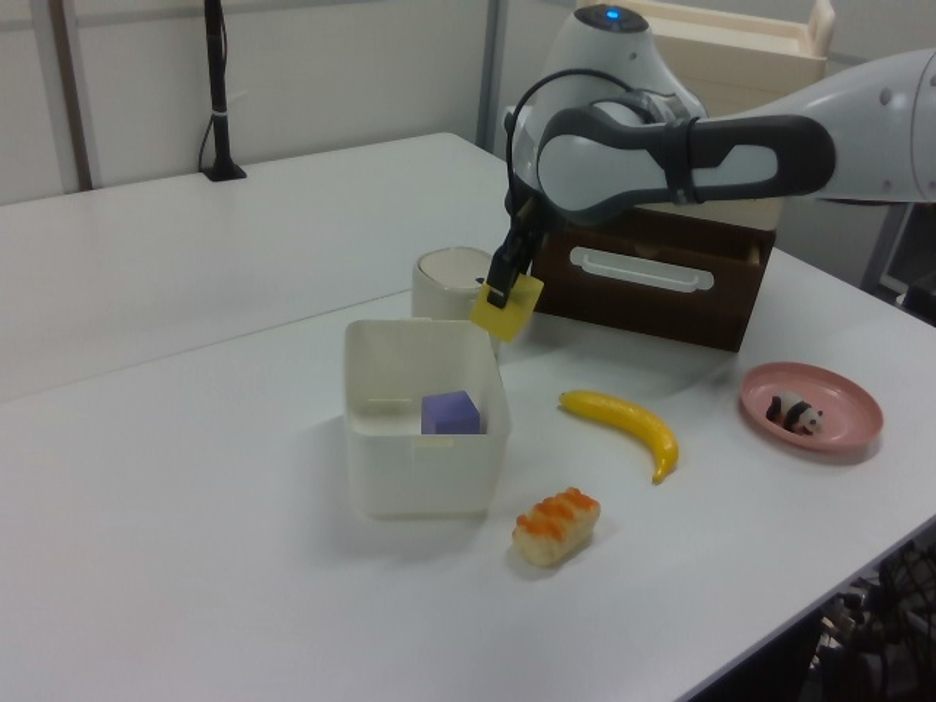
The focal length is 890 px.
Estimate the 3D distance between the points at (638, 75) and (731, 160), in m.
0.172
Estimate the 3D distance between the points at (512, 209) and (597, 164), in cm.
22.4
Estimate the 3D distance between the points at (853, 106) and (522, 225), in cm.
38.7
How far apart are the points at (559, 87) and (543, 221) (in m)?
0.156
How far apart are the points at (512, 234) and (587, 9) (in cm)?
24.5
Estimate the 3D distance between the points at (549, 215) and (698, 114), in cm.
19.3
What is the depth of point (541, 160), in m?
0.770
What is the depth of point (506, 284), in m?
0.981
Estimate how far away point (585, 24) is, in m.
0.795
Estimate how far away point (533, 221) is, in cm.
94.4
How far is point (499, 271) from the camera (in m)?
0.970
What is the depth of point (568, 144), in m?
0.745
